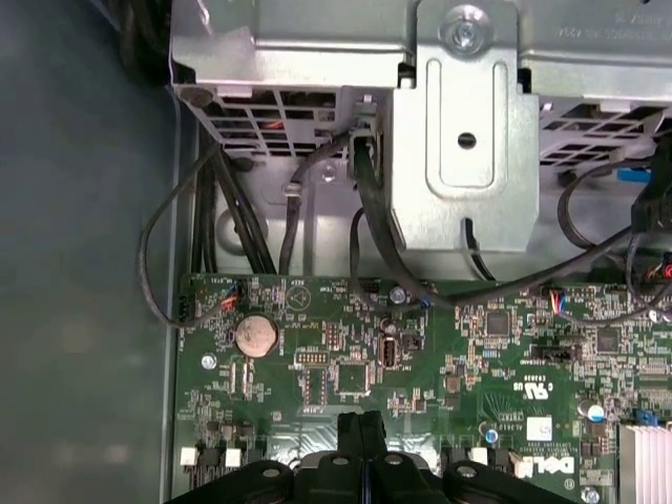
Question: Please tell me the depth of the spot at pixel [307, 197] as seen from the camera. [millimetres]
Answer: About 231 mm.

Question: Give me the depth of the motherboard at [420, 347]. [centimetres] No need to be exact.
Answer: About 21 cm.

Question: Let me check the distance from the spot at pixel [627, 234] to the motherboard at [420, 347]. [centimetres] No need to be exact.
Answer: About 11 cm.

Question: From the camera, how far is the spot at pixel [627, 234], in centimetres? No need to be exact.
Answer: About 20 cm.

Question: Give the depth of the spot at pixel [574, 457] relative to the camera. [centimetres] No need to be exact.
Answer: About 21 cm.

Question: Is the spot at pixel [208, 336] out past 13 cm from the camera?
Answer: Yes.

